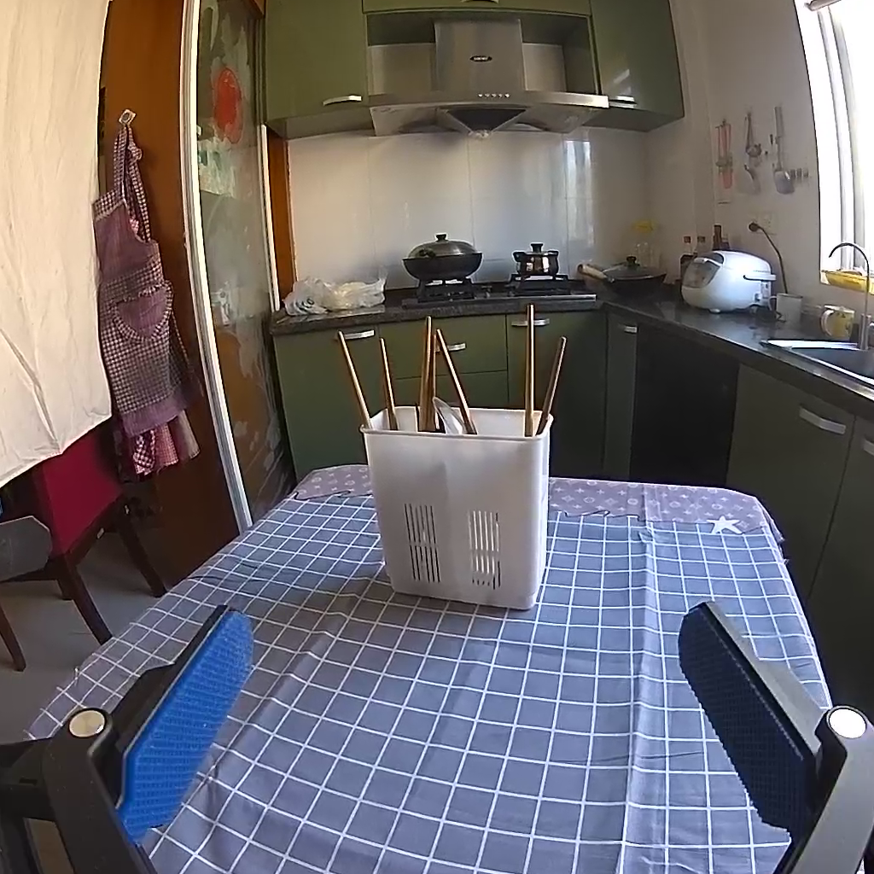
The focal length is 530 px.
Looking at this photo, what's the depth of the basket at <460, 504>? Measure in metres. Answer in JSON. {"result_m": 0.402}
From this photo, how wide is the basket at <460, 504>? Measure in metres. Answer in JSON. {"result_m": 0.139}
